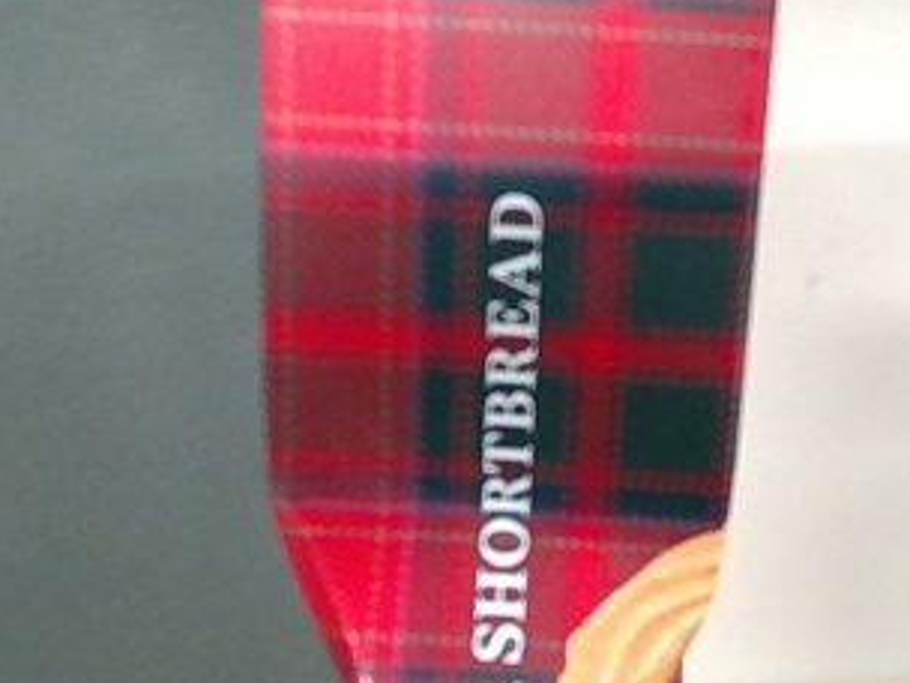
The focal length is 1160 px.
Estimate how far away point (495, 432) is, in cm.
9.3
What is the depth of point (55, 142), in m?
0.334
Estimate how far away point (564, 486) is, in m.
0.094
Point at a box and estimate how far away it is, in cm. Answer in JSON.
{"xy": [510, 348], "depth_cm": 9.1}
